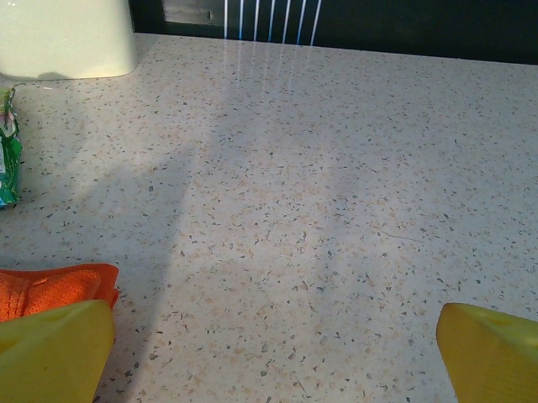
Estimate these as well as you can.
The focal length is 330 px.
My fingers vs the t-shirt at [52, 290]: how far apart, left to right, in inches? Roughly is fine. 3 inches to the left.
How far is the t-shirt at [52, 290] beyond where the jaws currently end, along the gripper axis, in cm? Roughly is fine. About 3 centimetres.
